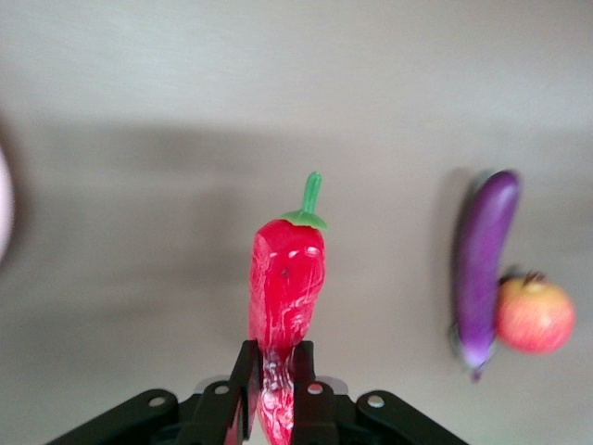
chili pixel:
(x=288, y=278)
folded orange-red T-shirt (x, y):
can't see any folded orange-red T-shirt
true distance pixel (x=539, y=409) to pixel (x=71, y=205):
64.0 cm
